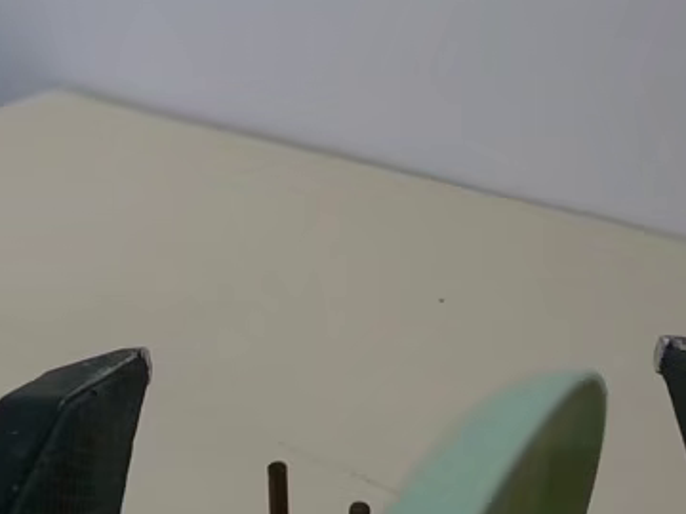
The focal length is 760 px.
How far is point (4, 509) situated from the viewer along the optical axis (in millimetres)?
61

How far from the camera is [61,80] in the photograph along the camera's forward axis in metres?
0.88

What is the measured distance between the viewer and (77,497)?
7.4 cm

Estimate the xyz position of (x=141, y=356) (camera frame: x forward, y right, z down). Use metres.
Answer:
(0.099, -0.026, 0.013)

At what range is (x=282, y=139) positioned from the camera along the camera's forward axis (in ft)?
2.56

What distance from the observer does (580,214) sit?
0.65 m

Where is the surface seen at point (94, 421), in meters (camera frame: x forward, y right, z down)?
(0.080, -0.027, 0.018)

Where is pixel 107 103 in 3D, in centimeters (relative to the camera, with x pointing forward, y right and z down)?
(83.7, -26.0, -16.9)

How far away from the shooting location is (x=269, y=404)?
1.430 ft

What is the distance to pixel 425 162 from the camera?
714mm

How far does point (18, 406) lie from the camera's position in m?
0.07

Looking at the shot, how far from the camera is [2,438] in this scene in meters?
0.07
